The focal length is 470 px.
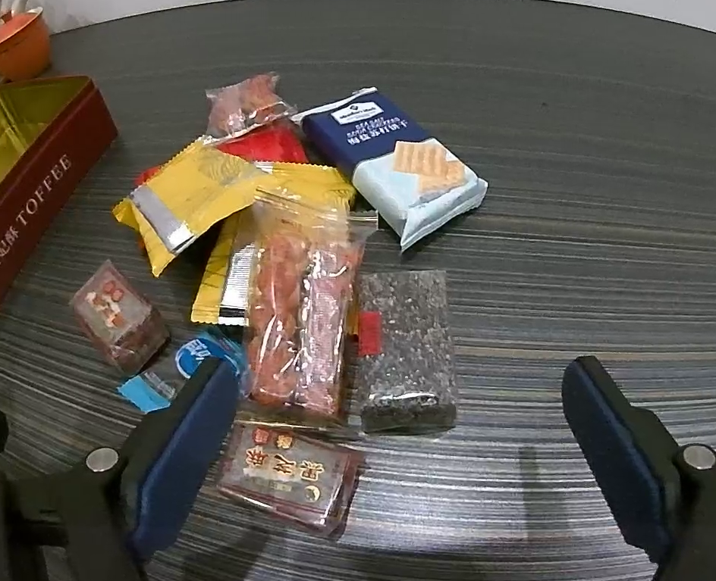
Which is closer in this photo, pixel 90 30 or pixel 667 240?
pixel 667 240

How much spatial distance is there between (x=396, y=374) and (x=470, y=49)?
0.279m

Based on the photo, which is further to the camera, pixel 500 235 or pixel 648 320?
pixel 500 235

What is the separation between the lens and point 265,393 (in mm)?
163

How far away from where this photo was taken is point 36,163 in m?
0.241

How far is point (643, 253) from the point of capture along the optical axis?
208 mm

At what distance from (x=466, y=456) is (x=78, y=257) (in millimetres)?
238

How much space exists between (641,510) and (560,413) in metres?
0.113

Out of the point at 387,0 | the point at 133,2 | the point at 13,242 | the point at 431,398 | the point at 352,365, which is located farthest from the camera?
the point at 133,2

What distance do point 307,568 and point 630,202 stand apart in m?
0.240

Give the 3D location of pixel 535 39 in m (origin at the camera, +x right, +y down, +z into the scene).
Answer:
(0.145, -0.206, 0.327)

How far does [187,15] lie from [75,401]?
0.424m

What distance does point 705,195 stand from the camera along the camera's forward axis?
222 millimetres

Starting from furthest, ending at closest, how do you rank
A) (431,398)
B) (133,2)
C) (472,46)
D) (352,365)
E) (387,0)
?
(133,2)
(387,0)
(472,46)
(352,365)
(431,398)

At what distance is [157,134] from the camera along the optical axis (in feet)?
1.001

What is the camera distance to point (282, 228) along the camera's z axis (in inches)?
7.51

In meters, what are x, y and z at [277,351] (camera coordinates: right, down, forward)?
(-0.029, 0.022, 0.167)

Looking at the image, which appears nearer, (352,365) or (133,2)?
(352,365)

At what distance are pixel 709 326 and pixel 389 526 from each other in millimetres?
172

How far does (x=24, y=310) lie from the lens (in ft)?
0.756

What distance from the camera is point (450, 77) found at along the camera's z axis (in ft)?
0.993

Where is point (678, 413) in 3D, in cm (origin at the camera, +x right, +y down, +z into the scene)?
(13.5, 5.8, 16.3)

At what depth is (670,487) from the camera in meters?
0.061
